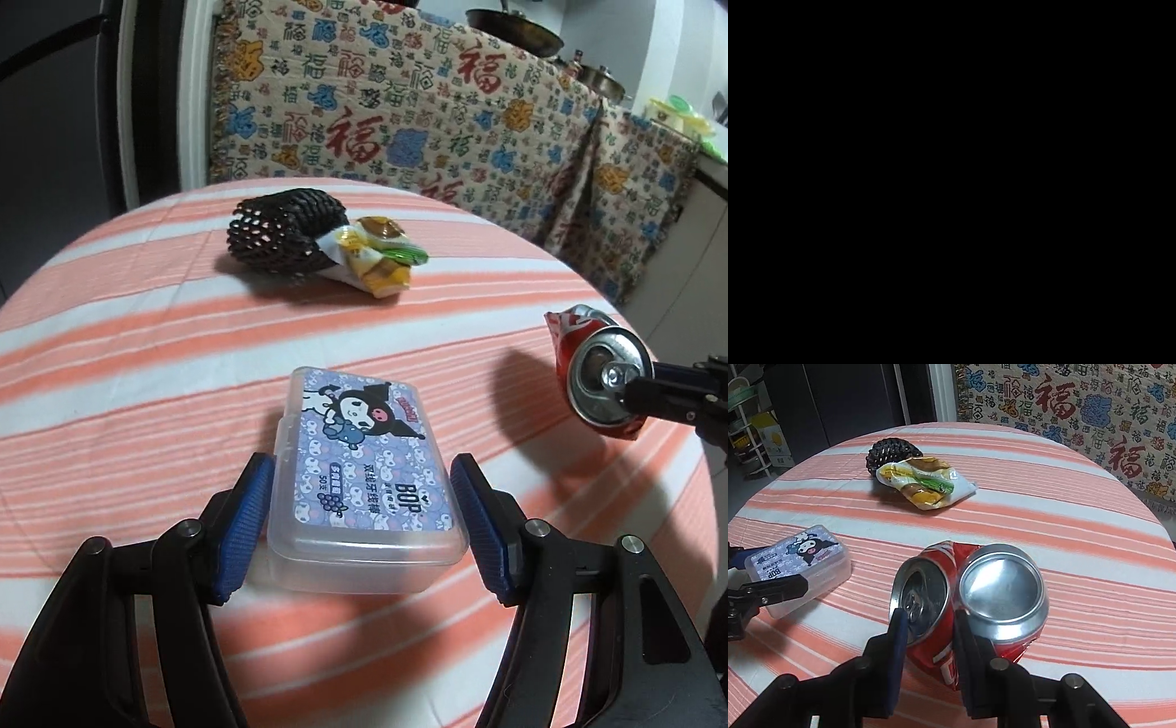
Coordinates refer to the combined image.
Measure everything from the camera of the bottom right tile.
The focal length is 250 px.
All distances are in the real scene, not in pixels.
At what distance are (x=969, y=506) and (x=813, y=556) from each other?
170 mm

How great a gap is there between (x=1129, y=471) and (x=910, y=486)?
2.275 ft

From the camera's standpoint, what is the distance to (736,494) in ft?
4.808

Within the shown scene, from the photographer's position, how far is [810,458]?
42.3cm

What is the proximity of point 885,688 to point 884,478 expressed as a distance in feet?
0.702

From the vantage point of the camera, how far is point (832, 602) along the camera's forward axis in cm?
19.9

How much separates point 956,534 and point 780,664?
8.11 inches

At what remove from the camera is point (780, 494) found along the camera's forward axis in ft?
1.121

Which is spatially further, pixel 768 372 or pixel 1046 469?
pixel 768 372

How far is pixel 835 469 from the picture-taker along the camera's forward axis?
372 mm

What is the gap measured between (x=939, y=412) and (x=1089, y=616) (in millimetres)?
705

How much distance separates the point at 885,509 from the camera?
282mm

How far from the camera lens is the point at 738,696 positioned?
0.422 feet

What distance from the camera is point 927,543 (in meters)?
0.241

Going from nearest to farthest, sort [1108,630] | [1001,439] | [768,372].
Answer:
[1108,630], [1001,439], [768,372]

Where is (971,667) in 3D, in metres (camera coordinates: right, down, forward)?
(0.008, 0.042, 0.079)

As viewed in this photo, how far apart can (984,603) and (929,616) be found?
0.092 ft

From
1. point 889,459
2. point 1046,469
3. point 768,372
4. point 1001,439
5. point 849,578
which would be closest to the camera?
point 849,578

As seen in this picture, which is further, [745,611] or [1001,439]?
[1001,439]

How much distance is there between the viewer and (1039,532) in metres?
0.242

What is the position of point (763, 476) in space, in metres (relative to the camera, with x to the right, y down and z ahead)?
(-1.503, -0.564, 1.540)

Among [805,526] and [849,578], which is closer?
[849,578]

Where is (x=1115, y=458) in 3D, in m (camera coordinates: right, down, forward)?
(0.484, -0.251, 0.588)
